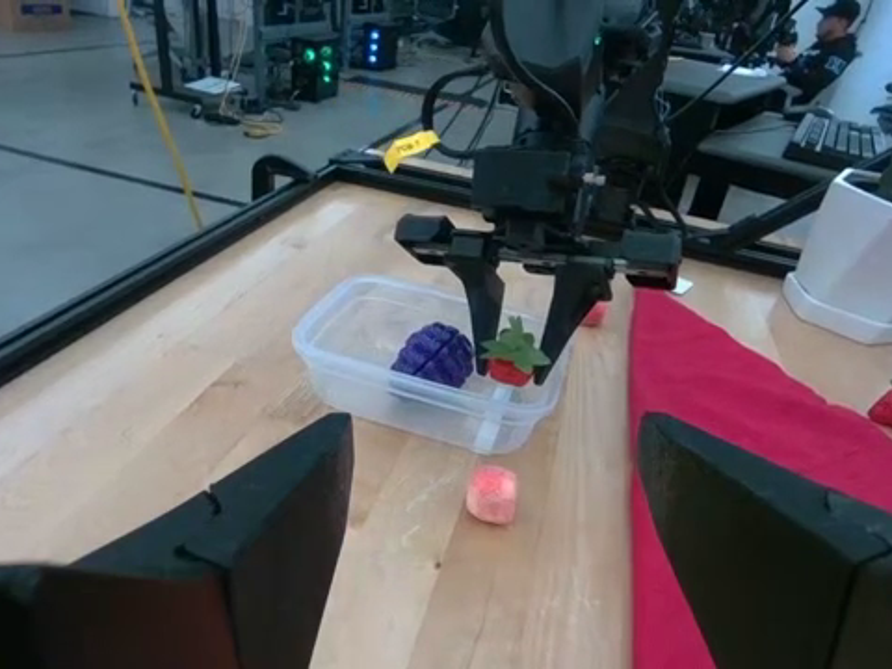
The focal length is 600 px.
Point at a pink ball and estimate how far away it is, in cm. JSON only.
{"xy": [491, 493], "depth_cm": 32.5}
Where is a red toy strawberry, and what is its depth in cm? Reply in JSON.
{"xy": [511, 354], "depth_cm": 36.4}
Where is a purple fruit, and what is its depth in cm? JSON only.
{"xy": [433, 359], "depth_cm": 39.7}
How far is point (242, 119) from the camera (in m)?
3.925
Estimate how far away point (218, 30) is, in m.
4.072
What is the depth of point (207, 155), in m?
3.444
